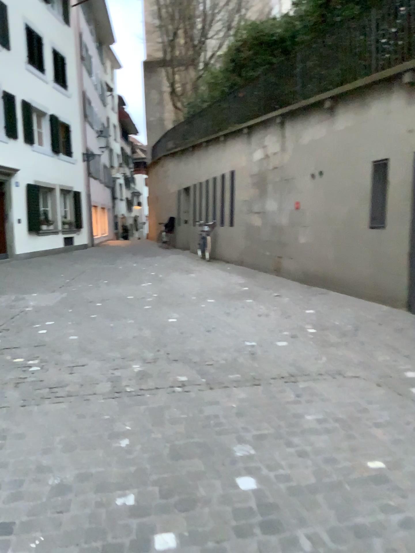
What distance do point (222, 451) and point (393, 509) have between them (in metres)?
0.93

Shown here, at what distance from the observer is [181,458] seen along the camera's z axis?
253 centimetres

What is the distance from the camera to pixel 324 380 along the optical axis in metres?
3.62

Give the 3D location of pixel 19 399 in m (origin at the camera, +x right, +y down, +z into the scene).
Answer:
(-1.47, 1.01, 3.58)

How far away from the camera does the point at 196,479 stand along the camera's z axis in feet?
7.58

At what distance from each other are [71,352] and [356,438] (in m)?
3.15

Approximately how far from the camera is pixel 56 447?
9.05 ft

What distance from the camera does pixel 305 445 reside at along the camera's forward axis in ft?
8.52

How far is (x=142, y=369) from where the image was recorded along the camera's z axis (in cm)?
414

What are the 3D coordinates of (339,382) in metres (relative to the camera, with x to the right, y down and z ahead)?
(1.03, 0.87, 3.55)

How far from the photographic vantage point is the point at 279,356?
4.33 m

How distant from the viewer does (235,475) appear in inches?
91.7

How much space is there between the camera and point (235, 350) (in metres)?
4.60

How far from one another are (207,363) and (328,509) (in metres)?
2.28

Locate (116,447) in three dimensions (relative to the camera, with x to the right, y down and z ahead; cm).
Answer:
(-53, 105, 270)

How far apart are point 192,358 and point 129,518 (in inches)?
93.0

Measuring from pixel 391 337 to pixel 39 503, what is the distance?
3.80m
